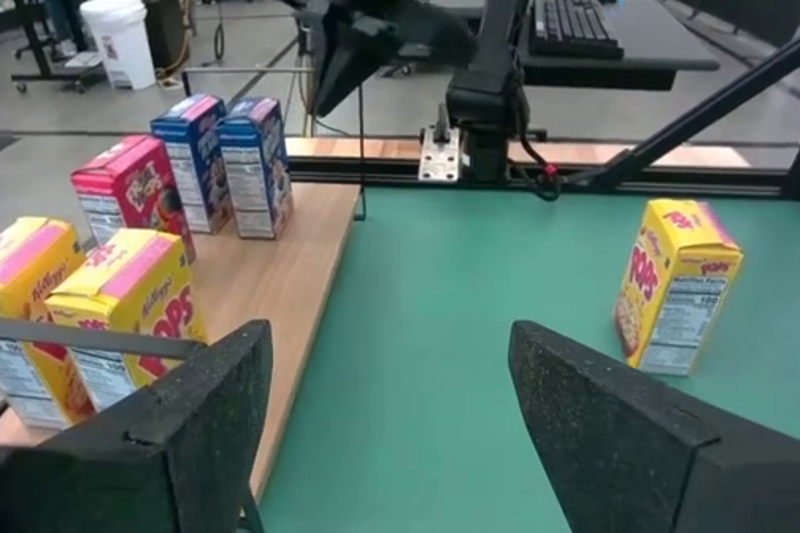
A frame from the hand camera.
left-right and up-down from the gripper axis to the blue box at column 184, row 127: Left 15.8 centimeters, up 0.3 centimeters.
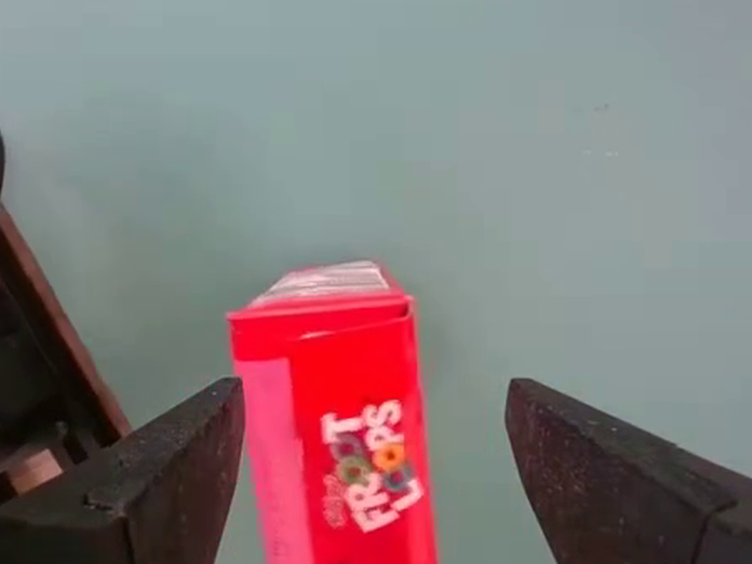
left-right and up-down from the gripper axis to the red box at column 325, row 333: Left 1.1 centimeters, up 1.0 centimeters.
